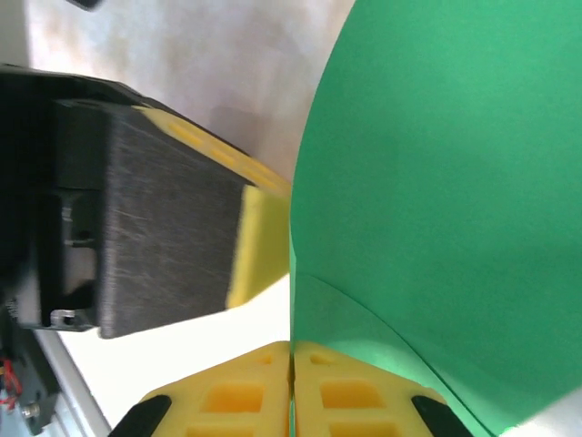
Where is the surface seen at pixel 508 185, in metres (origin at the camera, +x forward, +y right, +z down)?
(0.091, 0.056, -0.010)

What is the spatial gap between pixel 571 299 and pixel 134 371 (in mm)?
211

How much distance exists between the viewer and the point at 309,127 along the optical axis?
0.120 meters

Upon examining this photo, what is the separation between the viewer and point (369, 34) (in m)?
0.107

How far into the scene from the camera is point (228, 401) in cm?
7.2

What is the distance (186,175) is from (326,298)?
2.45 inches

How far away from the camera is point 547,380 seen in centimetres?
8.9

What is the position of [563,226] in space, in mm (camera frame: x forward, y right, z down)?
(85, 65, 1)

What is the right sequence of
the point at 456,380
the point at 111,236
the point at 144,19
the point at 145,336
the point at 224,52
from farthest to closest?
the point at 145,336, the point at 144,19, the point at 224,52, the point at 456,380, the point at 111,236

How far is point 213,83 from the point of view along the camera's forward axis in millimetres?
149

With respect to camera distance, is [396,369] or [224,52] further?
[224,52]

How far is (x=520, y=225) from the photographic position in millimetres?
90

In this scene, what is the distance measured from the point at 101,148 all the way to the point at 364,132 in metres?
0.073

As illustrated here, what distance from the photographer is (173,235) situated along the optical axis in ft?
0.277

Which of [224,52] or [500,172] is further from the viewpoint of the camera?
[224,52]

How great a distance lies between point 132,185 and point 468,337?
9.6 centimetres

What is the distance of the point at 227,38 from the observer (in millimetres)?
141

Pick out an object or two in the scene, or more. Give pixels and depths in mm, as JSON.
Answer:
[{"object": "paper", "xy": [436, 164], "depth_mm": 100}]
